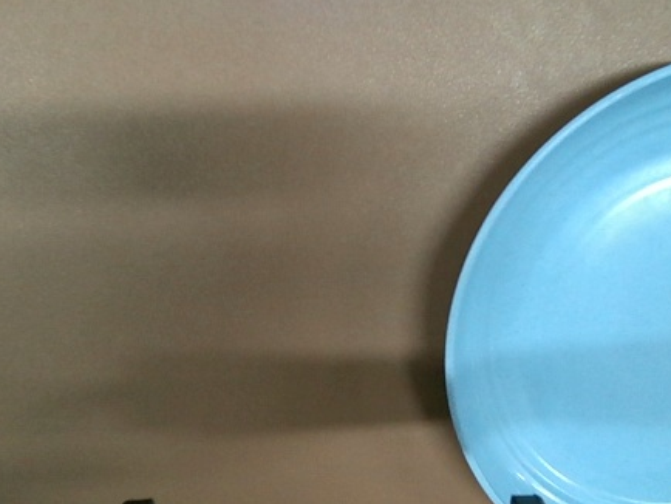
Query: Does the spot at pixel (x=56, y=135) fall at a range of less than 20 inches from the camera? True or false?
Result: True.
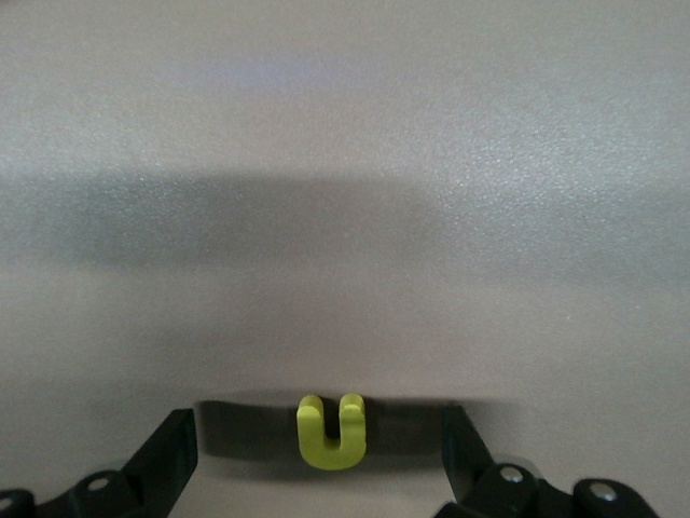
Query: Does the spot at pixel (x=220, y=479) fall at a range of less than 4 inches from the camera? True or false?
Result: False.
